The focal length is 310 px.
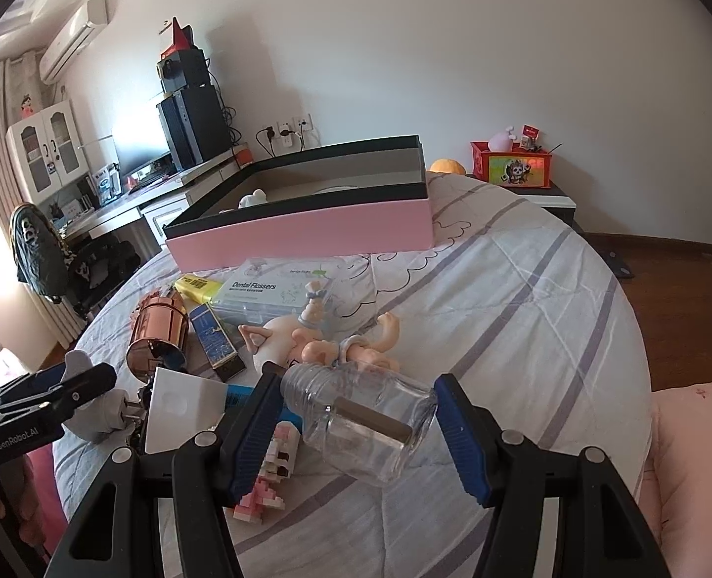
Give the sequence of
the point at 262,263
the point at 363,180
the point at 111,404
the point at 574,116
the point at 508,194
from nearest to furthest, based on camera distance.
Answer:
the point at 111,404 → the point at 262,263 → the point at 508,194 → the point at 363,180 → the point at 574,116

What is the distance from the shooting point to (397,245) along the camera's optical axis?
10.07 inches

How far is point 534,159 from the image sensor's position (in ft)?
3.367

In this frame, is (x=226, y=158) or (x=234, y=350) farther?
(x=226, y=158)

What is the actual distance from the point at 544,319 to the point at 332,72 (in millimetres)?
1420

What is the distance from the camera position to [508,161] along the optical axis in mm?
1064

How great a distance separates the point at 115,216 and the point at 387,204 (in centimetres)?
150.6

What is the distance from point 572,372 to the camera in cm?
12.8

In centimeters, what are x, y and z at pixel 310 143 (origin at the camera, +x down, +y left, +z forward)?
(-71.4, 22.0, 136.3)

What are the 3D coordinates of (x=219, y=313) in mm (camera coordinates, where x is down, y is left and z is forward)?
(17, 97, 201)

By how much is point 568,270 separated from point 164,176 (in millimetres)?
1646

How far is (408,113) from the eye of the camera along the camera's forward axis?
1.210 metres

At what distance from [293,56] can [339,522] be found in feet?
5.176

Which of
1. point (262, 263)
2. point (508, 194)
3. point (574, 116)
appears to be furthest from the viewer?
point (574, 116)

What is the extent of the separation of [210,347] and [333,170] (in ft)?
1.161

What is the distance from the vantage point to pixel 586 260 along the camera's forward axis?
0.198m

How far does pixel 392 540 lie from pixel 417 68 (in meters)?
1.483

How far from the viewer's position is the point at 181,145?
1.081 meters

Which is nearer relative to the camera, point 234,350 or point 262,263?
point 234,350

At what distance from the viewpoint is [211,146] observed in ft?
3.888

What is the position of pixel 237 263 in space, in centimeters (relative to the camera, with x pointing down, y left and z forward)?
(-2.7, 12.1, 29.7)

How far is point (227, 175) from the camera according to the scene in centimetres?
125.9
